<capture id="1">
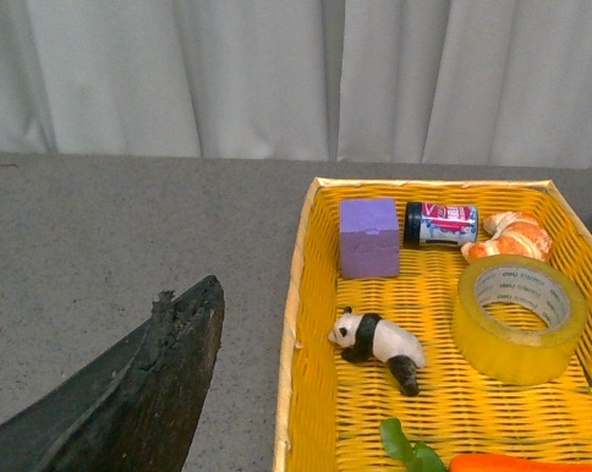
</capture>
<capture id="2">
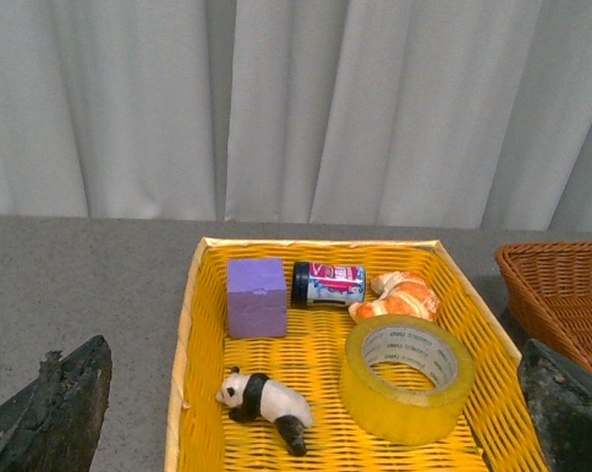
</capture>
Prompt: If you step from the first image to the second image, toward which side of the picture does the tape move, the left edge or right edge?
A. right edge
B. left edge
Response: B

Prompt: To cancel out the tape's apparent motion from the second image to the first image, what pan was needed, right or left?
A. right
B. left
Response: A

